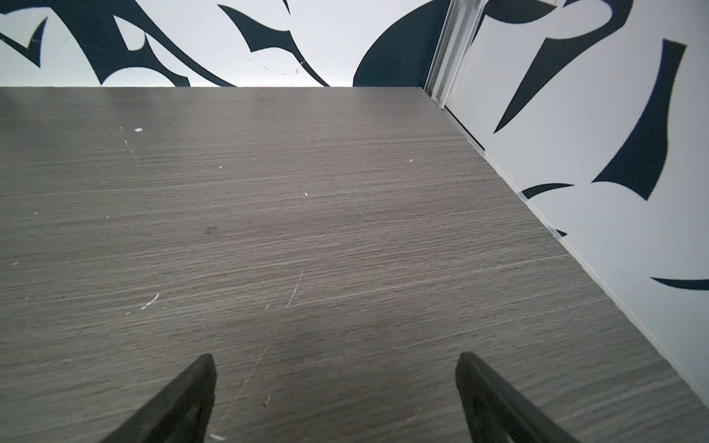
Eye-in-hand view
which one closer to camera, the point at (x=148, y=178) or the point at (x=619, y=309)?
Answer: point at (x=619, y=309)
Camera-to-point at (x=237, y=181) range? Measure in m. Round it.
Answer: 0.24
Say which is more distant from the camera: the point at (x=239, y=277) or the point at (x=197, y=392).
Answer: point at (x=239, y=277)
